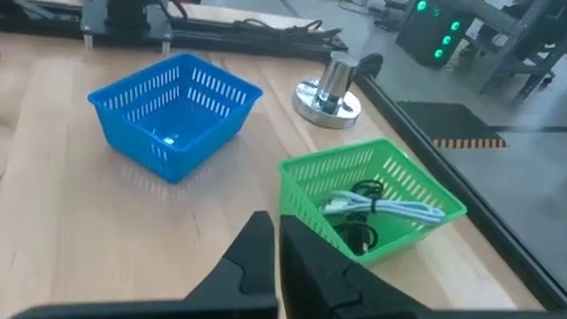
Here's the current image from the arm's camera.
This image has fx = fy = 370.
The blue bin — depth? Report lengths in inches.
About 17.8 in.
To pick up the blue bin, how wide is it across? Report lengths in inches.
About 4.9 in.
